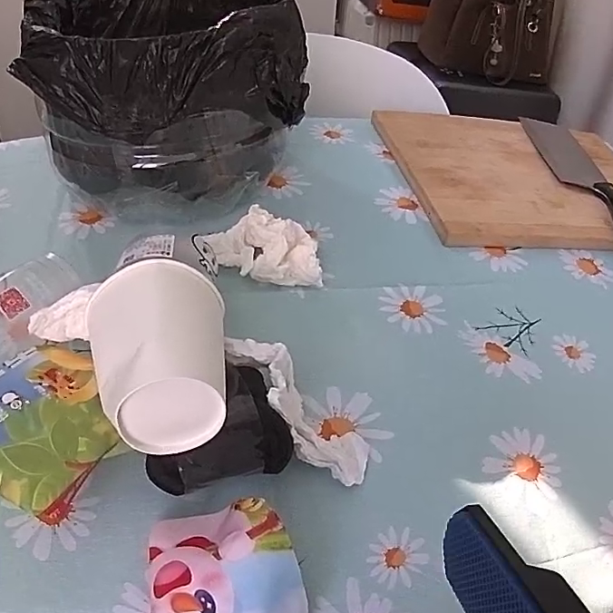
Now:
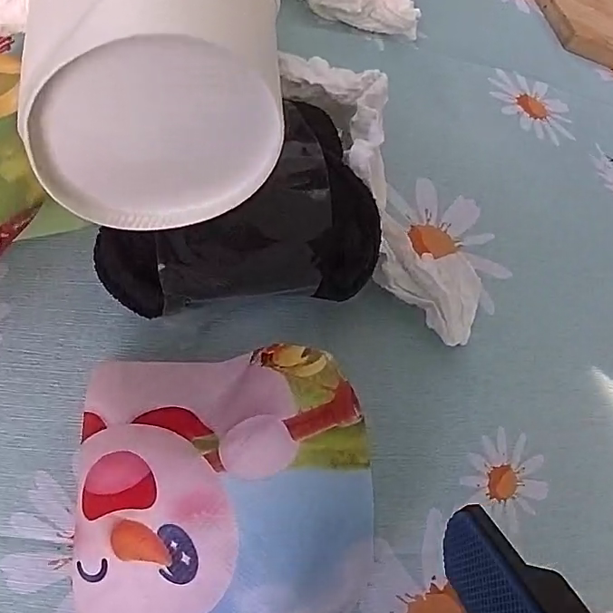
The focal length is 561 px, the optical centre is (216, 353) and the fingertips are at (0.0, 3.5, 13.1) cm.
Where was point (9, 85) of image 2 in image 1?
[87, 378]
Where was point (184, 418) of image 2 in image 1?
[201, 541]
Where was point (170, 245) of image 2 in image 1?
[183, 458]
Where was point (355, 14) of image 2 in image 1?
[280, 279]
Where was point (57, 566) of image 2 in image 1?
out of view
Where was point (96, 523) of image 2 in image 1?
[162, 599]
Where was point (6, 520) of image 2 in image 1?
[111, 610]
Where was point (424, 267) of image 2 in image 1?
[329, 445]
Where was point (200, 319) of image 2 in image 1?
[205, 493]
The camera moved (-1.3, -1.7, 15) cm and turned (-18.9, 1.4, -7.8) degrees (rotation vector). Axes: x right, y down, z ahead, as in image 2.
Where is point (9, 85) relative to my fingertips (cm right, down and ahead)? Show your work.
In image 1: (87, 378)
Lens distortion: too large to triangulate
Depth ≈ 14.5 cm
Right of the camera ≈ -6.2 cm
Down from the camera ≈ -8.0 cm
Offset = (right, down, depth) - fingertips = (-6.2, -8.0, 14.5) - (0.0, 3.5, 13.1) = (-6.2, -11.5, 1.4) cm
Between the fingers? no
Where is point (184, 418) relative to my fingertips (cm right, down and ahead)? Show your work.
In image 1: (201, 541)
Lens distortion: too large to triangulate
Depth ≈ 14.0 cm
Right of the camera = (x - centre x) · depth / focal length = (184 - 216) · 14.0 / 561 = -0.8 cm
Down from the camera = (y - centre y) · depth / focal length = (418 - 353) · 14.0 / 561 = 1.6 cm
Offset = (right, down, depth) - fingertips = (-0.8, 1.6, 14.0) - (0.0, 3.5, 13.1) = (-0.8, -1.9, 0.9) cm
Between the fingers? maybe
